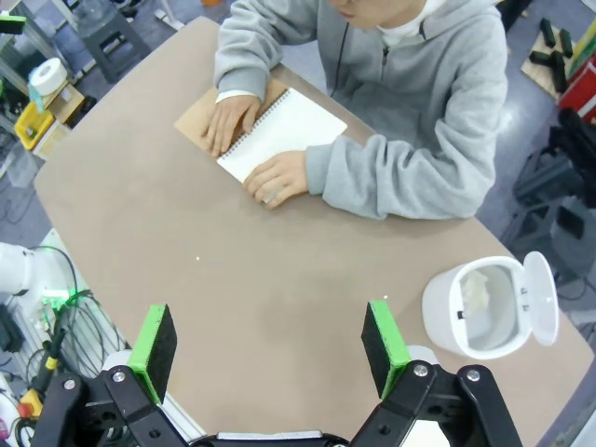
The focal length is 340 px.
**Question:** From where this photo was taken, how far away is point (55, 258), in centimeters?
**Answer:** It's about 72.5 centimeters away.

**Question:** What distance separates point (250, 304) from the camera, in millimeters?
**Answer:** 546 millimeters or so.

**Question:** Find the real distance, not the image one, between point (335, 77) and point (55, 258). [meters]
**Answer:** Estimated: 0.845 meters.

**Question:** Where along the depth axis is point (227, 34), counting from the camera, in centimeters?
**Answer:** Point (227, 34) sits about 59.8 centimeters away.

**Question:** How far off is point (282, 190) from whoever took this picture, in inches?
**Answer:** About 21.2 inches.

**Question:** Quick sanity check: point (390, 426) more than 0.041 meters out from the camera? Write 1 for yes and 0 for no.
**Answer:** 1

